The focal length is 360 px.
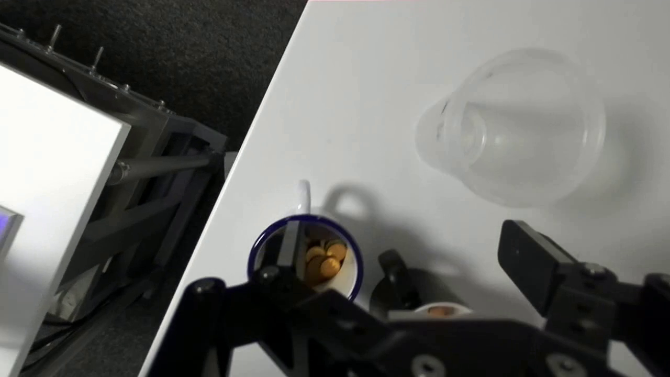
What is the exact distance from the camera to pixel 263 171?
35.6cm

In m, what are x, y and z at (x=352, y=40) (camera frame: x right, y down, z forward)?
(0.022, -0.144, 0.348)

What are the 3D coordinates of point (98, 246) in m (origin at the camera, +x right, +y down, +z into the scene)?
(-0.471, 0.120, 0.730)

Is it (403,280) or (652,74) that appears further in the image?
(652,74)

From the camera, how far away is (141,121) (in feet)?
2.991

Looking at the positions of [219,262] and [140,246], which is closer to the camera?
[219,262]

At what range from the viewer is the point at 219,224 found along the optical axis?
14.15 inches

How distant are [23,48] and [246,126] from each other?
1.985ft

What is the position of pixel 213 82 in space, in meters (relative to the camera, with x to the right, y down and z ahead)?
(-0.398, -0.361, 1.228)

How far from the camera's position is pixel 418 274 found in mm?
356

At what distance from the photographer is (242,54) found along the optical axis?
1.224 m

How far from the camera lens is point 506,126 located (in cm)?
36.7

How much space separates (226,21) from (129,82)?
0.389 m

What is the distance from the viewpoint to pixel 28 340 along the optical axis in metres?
0.523

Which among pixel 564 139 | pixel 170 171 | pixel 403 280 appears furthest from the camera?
pixel 170 171

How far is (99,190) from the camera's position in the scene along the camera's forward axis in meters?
0.515

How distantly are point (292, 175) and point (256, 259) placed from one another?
0.342 ft

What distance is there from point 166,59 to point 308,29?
3.441 ft

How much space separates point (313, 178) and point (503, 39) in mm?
235

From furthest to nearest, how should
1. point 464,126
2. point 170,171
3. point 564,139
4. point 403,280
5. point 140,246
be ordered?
point 140,246 > point 170,171 > point 464,126 > point 564,139 > point 403,280

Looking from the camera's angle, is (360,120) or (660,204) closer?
(360,120)

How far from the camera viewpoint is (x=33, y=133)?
0.483m
